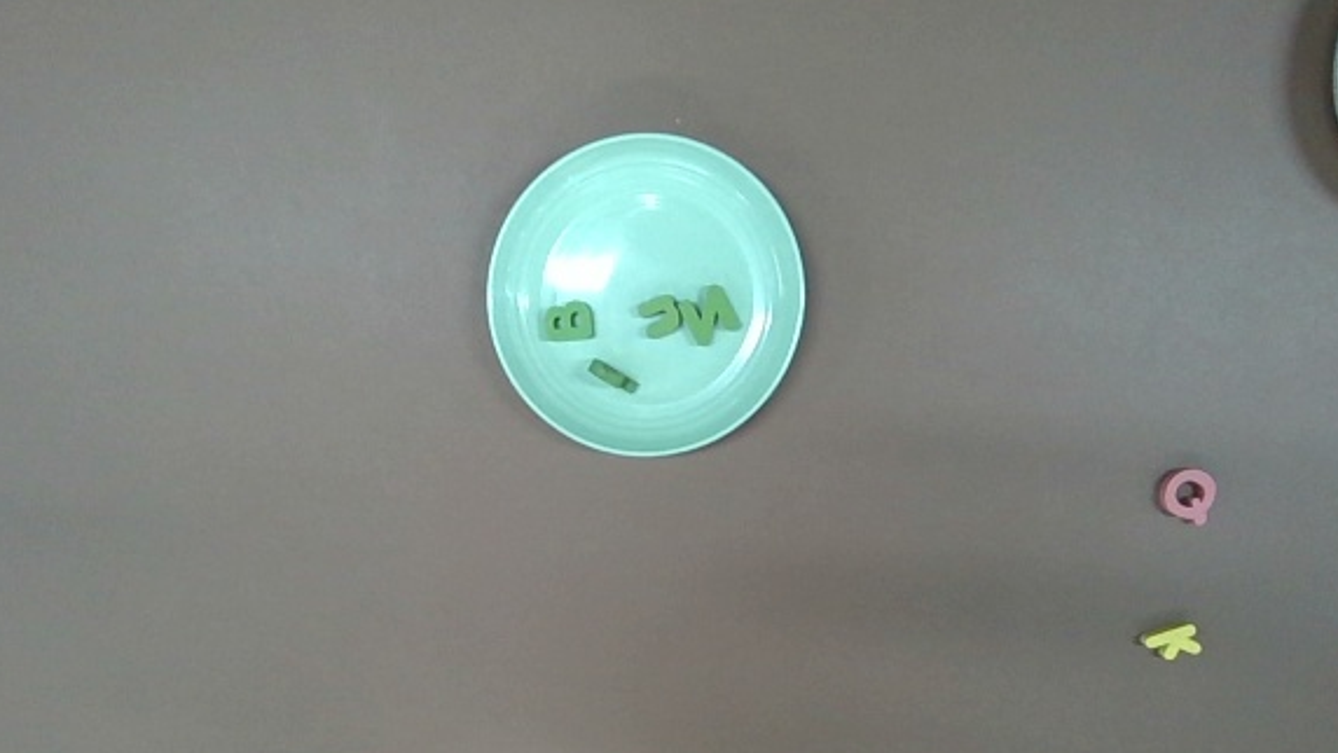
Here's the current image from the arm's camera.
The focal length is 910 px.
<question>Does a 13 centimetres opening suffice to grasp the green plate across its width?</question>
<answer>No.</answer>
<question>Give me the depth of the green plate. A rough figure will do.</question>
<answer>59 centimetres.</answer>
